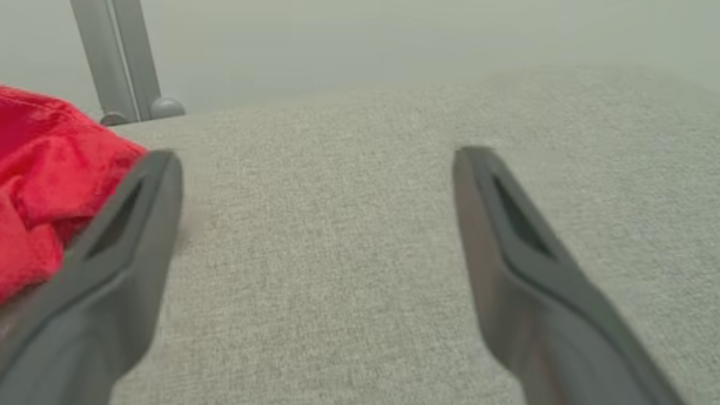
the point at (314, 306) depth (from camera):
29.8 centimetres
closest to lens, the point at (380, 347) or the point at (360, 156):
The point at (380, 347)
viewer distance to the point at (233, 48):
69.7 centimetres
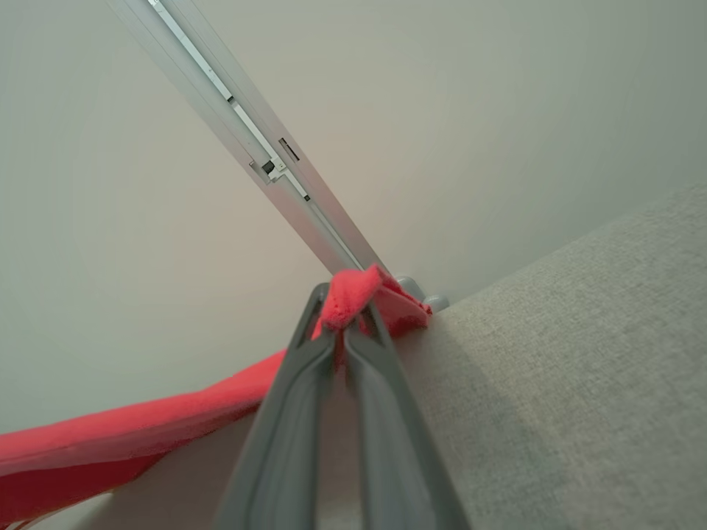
the grey fabric table at (628, 354) depth (from camera):
12.9 centimetres
closest to lens, the point at (432, 290) or the point at (247, 68):
The point at (247, 68)
viewer distance to the point at (397, 165):
43.4 centimetres
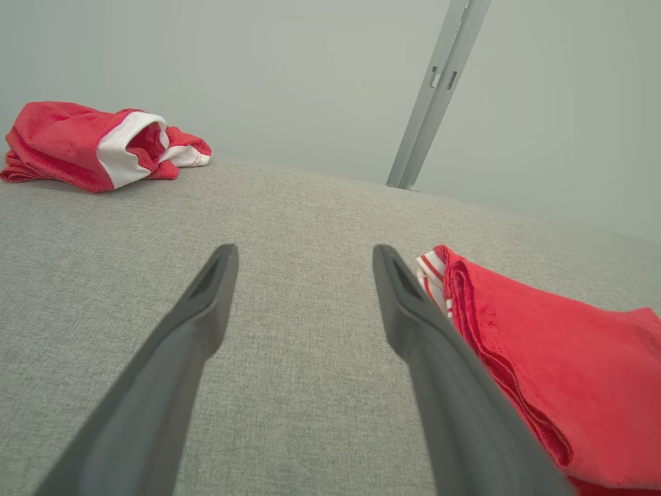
the point at (405, 130) depth (from camera):
65.2 centimetres
closest to lens, the point at (652, 143) or the point at (79, 239):
The point at (79, 239)
viewer distance to the point at (51, 156):
26.1 centimetres
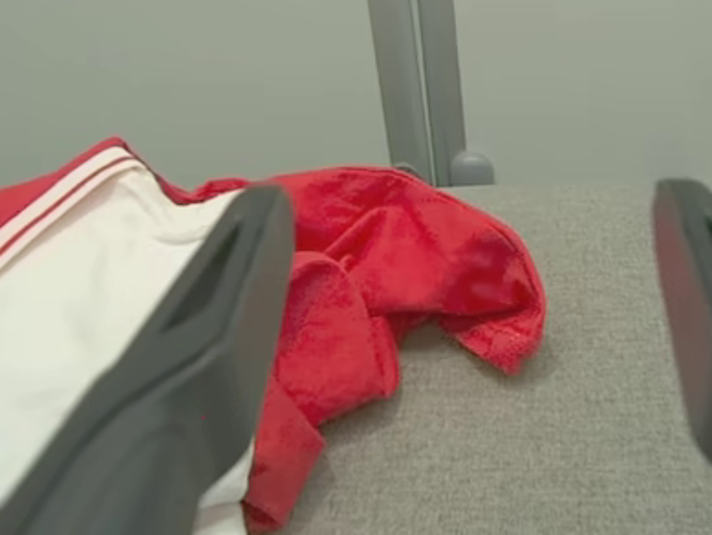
the red-and-white garment at (0, 361) depth (from camera):
28.4 centimetres
closest to lens, the point at (634, 149) or the point at (33, 266):
The point at (33, 266)
viewer distance to the point at (359, 11):
69.3 centimetres
